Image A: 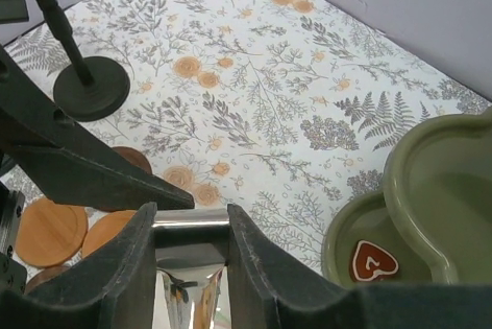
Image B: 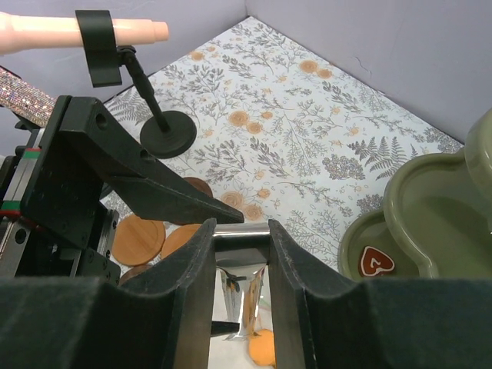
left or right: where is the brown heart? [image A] Right
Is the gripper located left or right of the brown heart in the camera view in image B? Left
